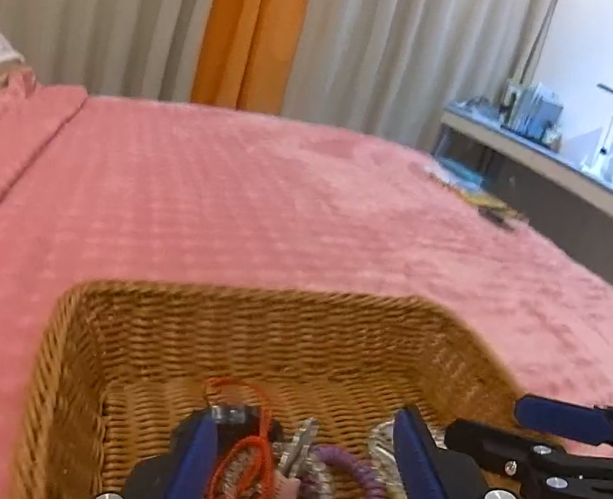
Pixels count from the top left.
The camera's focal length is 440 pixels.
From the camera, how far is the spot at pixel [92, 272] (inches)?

about 13.9 inches

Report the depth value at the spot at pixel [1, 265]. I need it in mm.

about 326 millimeters

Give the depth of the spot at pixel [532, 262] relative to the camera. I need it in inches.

about 28.9 inches

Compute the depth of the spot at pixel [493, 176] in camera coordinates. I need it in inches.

about 88.3 inches

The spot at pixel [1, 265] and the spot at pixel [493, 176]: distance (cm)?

about 235.2 centimeters

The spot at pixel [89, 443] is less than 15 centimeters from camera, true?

nope

